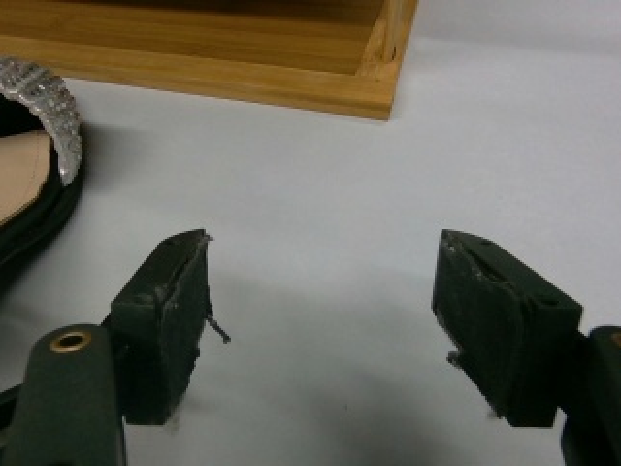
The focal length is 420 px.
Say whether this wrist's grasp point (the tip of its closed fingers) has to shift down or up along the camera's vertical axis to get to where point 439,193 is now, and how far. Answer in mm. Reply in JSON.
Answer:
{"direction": "up", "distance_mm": 22}

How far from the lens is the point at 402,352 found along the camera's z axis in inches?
5.17

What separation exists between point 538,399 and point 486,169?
0.125m

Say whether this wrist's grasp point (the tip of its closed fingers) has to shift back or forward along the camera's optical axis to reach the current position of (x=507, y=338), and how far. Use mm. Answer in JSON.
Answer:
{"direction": "back", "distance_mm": 39}

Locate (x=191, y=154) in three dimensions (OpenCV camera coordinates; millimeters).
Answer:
(-54, -36, 188)

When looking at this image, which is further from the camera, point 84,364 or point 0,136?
point 0,136

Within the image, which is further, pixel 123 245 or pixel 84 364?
pixel 123 245

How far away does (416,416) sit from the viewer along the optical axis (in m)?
0.120

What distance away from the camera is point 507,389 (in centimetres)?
7.3

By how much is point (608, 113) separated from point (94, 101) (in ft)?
0.827

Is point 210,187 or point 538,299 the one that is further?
point 210,187

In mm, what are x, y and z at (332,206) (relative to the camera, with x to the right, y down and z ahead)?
(8, -10, 168)

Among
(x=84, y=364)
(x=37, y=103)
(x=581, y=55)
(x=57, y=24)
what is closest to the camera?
(x=84, y=364)

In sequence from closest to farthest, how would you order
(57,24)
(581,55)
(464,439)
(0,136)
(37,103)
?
(464,439) → (37,103) → (0,136) → (581,55) → (57,24)

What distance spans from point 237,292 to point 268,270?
13mm

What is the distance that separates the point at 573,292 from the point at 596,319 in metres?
0.010

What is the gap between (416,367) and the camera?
128 millimetres

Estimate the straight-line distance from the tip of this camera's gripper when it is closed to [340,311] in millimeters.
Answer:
34

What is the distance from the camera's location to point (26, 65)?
153 millimetres

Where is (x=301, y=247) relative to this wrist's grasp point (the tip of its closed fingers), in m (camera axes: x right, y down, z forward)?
(-0.005, -0.001, 0.043)

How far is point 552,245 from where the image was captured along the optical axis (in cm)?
15.6

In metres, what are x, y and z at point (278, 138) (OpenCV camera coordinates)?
(-0.015, -0.043, 0.194)

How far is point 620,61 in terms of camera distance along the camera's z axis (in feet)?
0.750

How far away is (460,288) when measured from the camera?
8.9cm

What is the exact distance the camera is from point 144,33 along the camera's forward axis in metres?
0.253

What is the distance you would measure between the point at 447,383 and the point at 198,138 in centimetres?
14.5

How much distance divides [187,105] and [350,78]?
8.3cm
